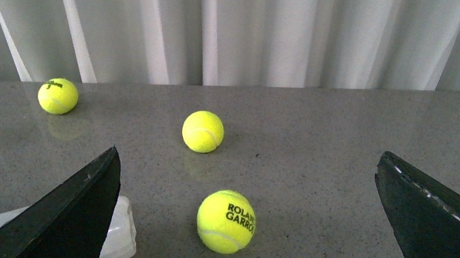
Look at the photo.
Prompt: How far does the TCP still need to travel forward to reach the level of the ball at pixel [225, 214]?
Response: 14.6 cm

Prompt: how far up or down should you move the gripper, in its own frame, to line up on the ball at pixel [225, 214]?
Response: down: 21.7 cm

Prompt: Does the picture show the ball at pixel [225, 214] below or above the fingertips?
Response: below

